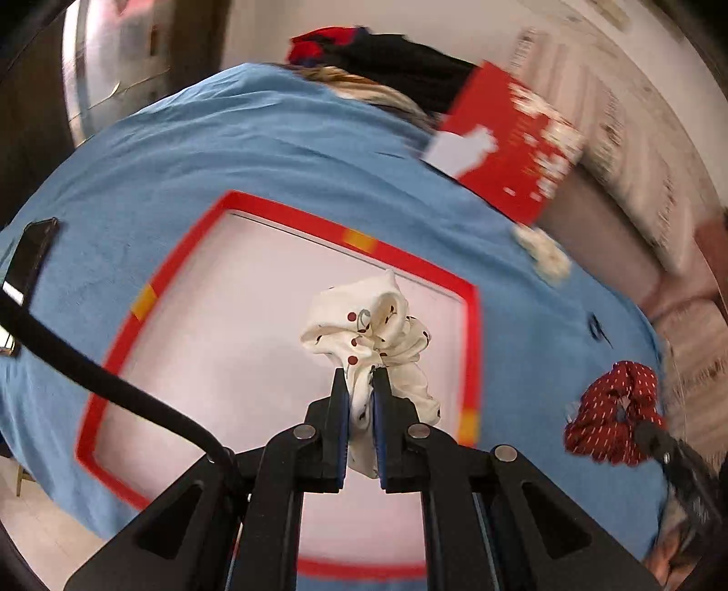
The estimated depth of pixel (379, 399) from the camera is nine centimetres.
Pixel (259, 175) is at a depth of twenty-nine centimetres.
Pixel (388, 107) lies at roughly forty-seven centimetres from the camera.
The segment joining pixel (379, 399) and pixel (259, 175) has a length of thirty centimetres.
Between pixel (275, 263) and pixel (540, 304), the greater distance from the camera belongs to pixel (540, 304).
